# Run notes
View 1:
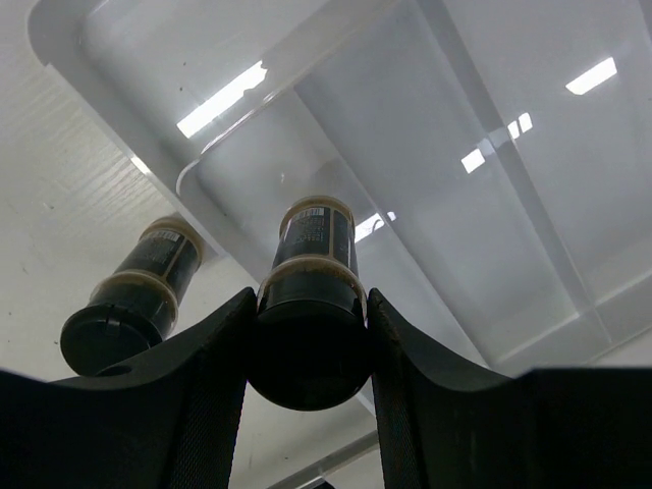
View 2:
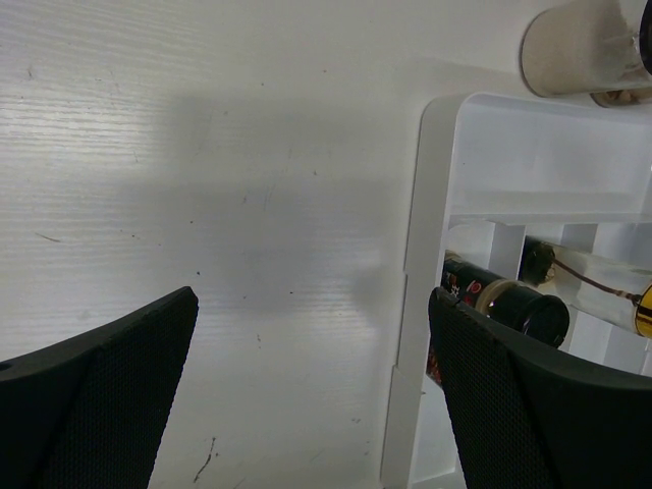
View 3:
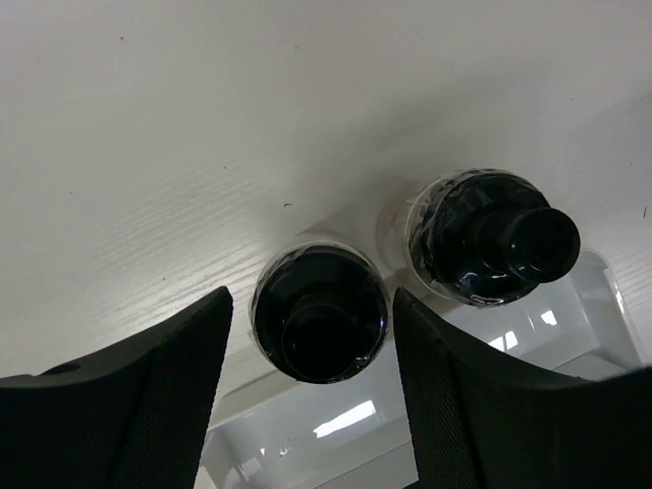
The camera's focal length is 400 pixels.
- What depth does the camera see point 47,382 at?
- 0.063 metres.
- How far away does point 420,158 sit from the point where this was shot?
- 0.265 metres.
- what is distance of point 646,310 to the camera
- 0.276 metres.
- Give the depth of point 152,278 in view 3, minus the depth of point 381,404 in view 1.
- 0.160 metres.
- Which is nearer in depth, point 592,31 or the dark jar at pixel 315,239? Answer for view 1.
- The dark jar at pixel 315,239.
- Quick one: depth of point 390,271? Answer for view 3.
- 0.270 metres.
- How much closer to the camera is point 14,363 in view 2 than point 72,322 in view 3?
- 0.186 metres.
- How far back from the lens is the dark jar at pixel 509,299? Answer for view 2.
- 0.239 metres.
